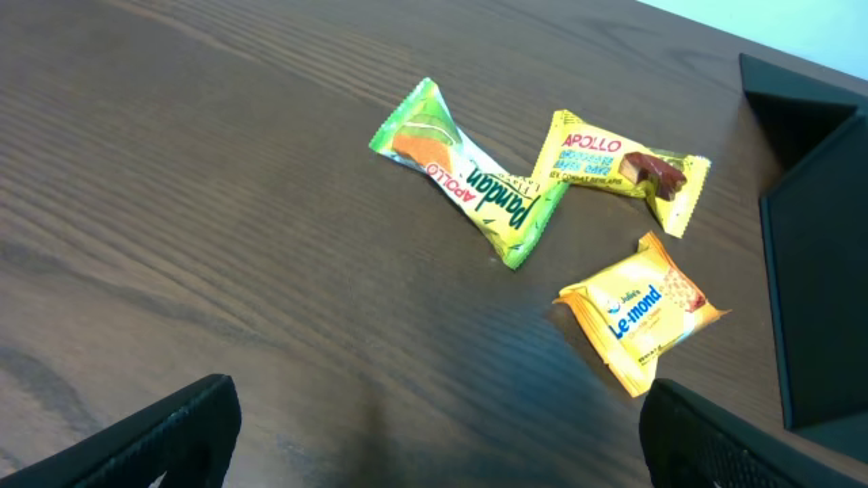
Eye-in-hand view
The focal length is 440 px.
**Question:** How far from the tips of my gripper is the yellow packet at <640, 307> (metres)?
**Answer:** Around 0.160 metres, I'd say.

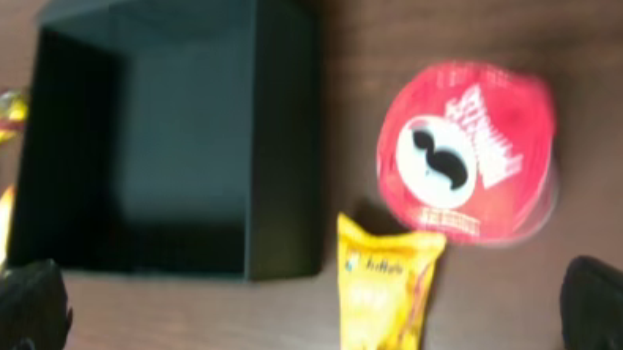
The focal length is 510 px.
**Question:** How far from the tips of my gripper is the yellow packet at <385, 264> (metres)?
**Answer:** Around 0.191 metres, I'd say.

